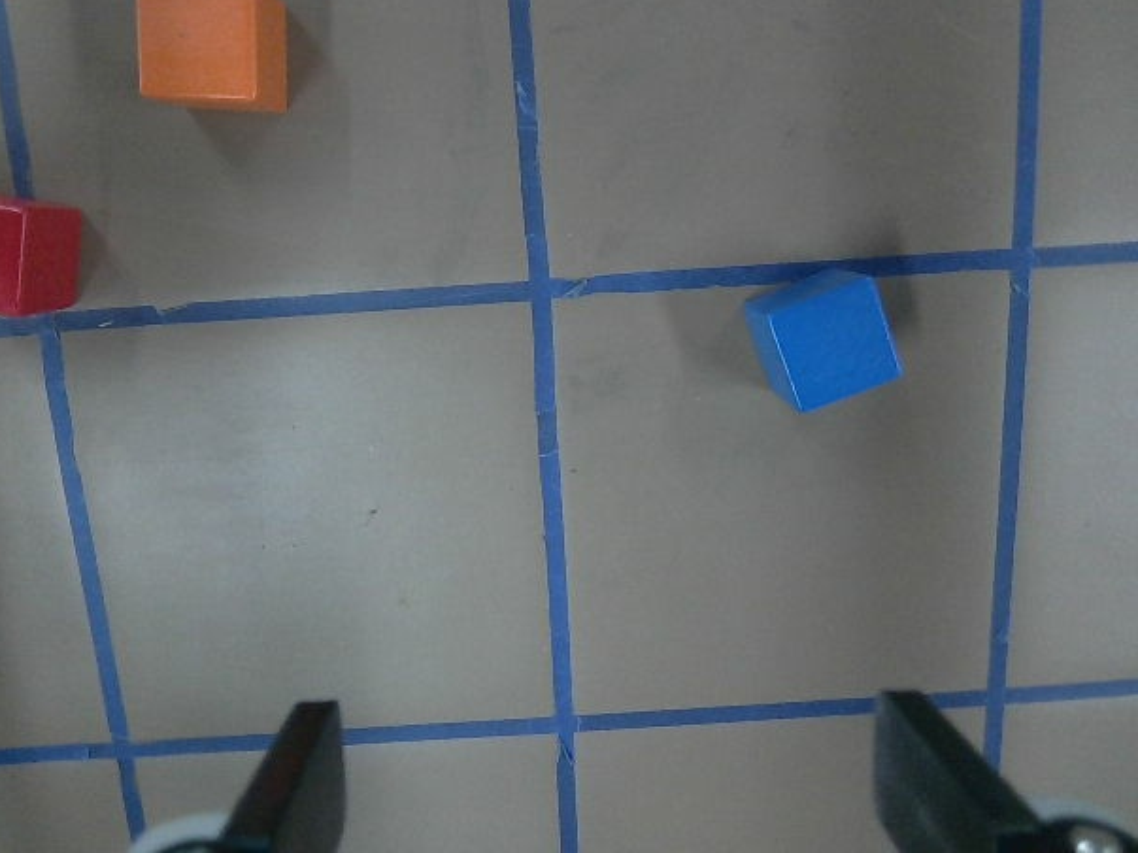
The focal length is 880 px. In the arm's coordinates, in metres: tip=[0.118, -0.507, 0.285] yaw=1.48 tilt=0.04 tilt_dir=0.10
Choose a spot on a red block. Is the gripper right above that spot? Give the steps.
Red block: at (2, 253)
Spot straight below the gripper: (561, 434)
Offset right in the image ≈ -0.241 m
Offset up in the image ≈ 0.095 m
Image right, in the arm's axes = (cos(yaw), sin(yaw)) = (cos(1.48), sin(1.48)) = (0.091, 0.996)
Image up, in the arm's axes = (-sin(yaw), cos(yaw)) = (-0.996, 0.091)
Move = offset right × image right + offset up × image up = -0.241 × (0.091, 0.996) + 0.095 × (-0.996, 0.091) = (-0.117, -0.231) m
Target = tip + move = (0.118, -0.507) + (-0.117, -0.231) = (0.001, -0.738) m
Distance to move = √((-0.117)² + (-0.231)²) = 0.259 m
Lined up (within 0.02 m)? 0.259 ≥ 0.02, so no
